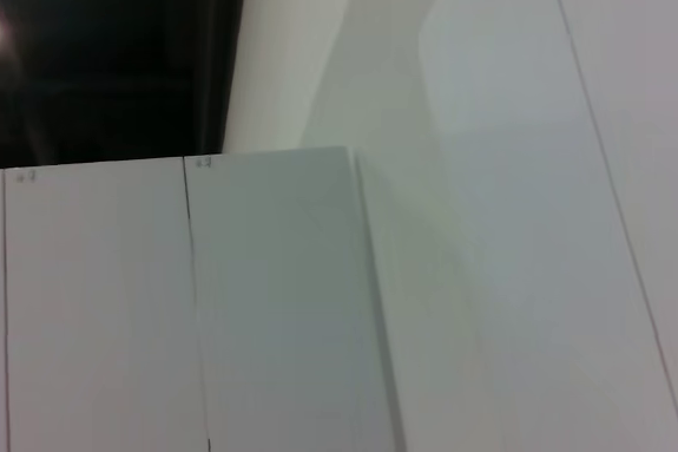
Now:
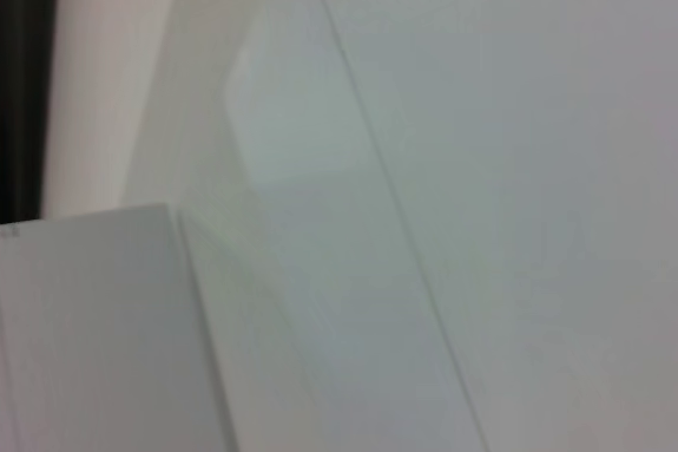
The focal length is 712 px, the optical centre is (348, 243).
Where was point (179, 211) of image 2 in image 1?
[359, 156]
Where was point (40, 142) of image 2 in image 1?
[228, 82]
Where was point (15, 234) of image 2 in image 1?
[210, 164]
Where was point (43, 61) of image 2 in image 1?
[238, 4]
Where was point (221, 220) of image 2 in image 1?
[401, 166]
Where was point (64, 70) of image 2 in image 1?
[258, 12]
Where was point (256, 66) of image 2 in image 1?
[459, 11]
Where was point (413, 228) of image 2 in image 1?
[619, 187]
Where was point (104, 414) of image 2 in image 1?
[273, 339]
